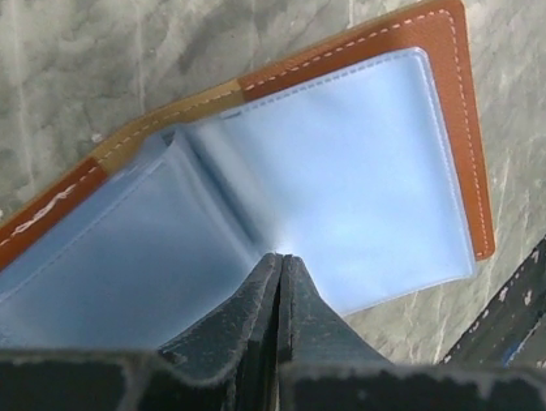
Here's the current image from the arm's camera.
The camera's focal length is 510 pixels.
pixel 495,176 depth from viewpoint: 27 centimeters
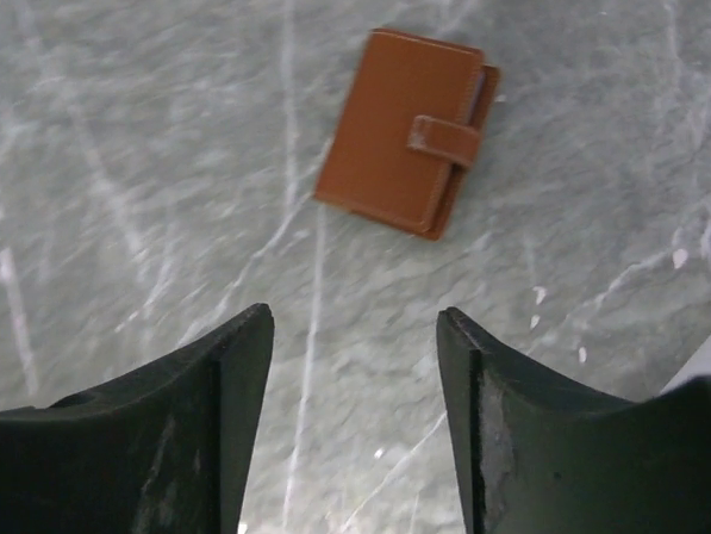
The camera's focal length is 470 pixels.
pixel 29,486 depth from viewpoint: 5 centimeters
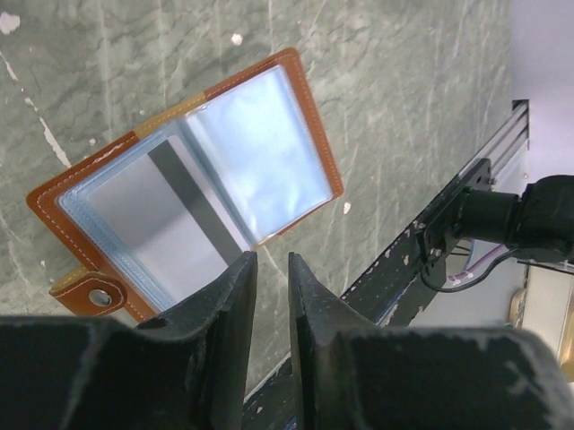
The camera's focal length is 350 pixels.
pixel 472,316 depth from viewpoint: 57 centimeters
